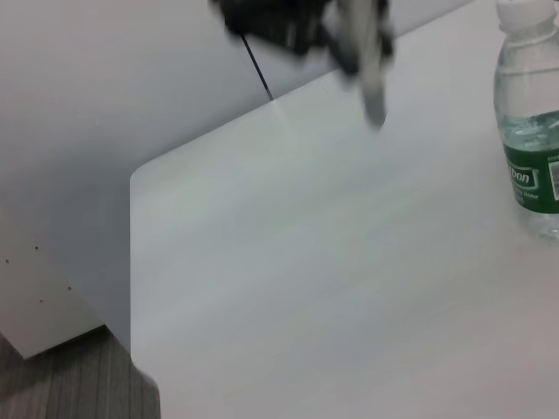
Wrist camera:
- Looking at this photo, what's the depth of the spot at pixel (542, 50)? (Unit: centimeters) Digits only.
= 35.4
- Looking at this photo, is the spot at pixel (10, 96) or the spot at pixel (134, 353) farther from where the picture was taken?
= spot at pixel (10, 96)
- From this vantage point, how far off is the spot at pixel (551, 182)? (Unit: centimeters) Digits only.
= 38.9
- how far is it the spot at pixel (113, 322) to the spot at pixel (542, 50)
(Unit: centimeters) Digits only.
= 81.5
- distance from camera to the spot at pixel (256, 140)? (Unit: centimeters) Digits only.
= 75.6
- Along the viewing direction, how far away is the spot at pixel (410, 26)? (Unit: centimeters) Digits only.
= 84.2
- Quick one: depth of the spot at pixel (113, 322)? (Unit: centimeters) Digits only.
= 98.7
